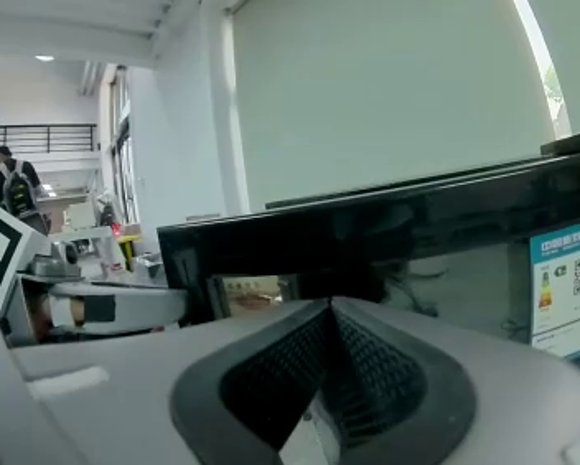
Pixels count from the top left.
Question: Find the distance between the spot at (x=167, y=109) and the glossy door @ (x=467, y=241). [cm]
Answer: approx. 284.7 cm

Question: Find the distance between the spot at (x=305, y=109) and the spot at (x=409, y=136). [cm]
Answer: approx. 65.0 cm

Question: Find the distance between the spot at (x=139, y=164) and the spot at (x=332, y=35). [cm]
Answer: approx. 317.9 cm

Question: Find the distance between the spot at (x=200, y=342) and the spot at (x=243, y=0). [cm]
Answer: approx. 237.9 cm

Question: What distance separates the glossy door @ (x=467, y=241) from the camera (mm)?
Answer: approx. 128 mm

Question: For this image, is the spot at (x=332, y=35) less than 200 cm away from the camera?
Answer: yes

